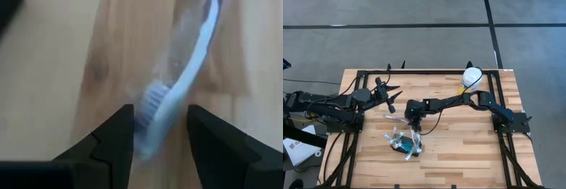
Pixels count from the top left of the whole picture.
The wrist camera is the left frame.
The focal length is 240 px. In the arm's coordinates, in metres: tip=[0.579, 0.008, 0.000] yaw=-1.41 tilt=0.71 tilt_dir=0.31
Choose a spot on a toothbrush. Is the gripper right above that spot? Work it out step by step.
Toothbrush: at (196, 58)
Spot straight below the gripper: (161, 113)
Error right in the image ≈ 0.019 m
Error up in the image ≈ 0.028 m
Image right, in the arm's axes = (cos(yaw), sin(yaw)) = (cos(-1.41), sin(-1.41)) = (0.160, -0.987)
Image up, in the arm's axes = (-sin(yaw), cos(yaw)) = (0.987, 0.160)
Move = error right × image right + error up × image up = 0.019 × (0.160, -0.987) + 0.028 × (0.987, 0.160) = (0.031, -0.014) m
Goal = tip + move = (0.579, 0.008) + (0.031, -0.014) = (0.610, -0.006) m
Distance to move = √(0.031² + (-0.014)²) = 0.034 m
Lined up (within 0.02 m)? 0.034 ≥ 0.02, so no
